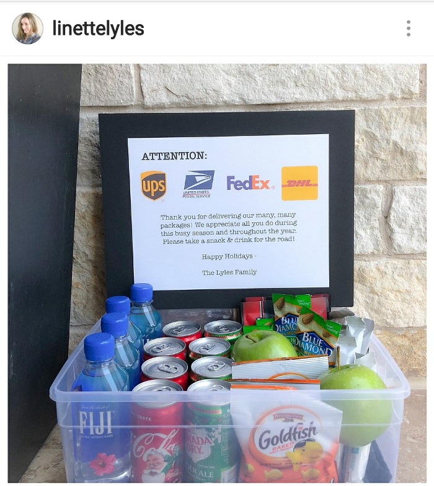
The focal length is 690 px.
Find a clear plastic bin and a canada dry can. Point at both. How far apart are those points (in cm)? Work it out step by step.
Clear plastic bin: at (245, 401), depth ~ 78.6 cm
Canada dry can: at (210, 437), depth ~ 78.4 cm
Offset in the image plane ~ 5.7 cm
Depth offset = 78.6 - 78.4 = 0.2 cm
Distance = sqrt(offset in the image plane**2 + depth offset**2) = sqrt(5.7**2 + 0.2**2) = 5.7 cm
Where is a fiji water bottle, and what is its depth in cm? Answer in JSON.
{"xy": [100, 416], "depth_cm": 79.3}
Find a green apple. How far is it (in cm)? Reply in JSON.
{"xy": [359, 409], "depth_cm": 79.3}
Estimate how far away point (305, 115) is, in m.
1.004
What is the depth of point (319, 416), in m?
0.781
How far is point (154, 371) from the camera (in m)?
0.864
